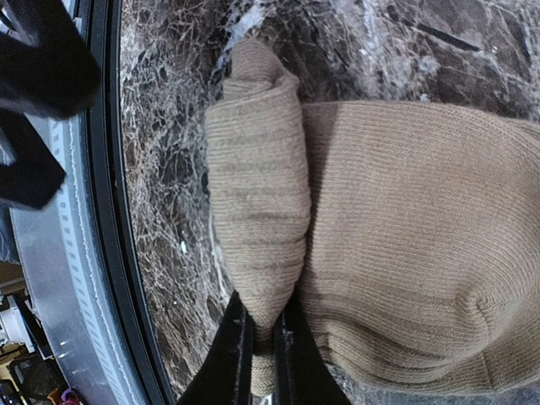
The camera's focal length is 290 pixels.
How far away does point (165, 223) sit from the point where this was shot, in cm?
Depth: 12.5 cm.
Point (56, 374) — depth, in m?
The camera is 0.485 m from point (56, 374).
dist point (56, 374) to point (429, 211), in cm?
roughly 78.8 cm
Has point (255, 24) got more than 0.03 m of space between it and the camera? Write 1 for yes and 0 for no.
1
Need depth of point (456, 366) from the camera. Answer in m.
I'd say 0.059 m.
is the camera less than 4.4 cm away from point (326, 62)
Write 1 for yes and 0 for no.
0
